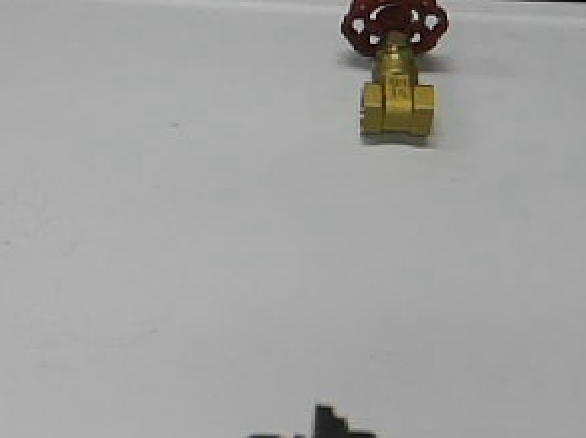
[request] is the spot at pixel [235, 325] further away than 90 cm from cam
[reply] no
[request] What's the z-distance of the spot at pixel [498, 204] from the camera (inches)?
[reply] 17.5 in
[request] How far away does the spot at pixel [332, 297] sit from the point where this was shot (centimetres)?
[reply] 40.5 cm
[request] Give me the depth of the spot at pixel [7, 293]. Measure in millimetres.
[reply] 401 mm
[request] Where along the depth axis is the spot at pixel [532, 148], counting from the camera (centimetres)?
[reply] 47.2 cm
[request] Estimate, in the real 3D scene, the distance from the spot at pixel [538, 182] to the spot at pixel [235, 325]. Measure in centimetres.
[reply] 16.1 cm
